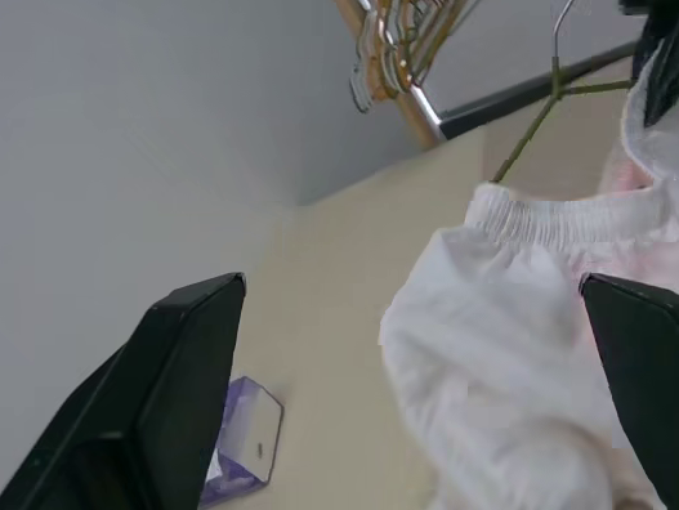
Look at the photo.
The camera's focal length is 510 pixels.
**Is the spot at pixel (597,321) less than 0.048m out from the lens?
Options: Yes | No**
No

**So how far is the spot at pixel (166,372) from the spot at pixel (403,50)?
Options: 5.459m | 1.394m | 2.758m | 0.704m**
0.704m

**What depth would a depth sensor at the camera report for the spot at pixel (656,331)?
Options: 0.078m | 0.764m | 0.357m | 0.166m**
0.078m

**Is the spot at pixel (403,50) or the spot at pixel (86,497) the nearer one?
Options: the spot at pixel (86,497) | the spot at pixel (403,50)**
the spot at pixel (86,497)

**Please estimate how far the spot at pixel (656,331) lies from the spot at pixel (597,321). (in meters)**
0.021m

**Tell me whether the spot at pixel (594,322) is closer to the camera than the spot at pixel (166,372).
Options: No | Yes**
No

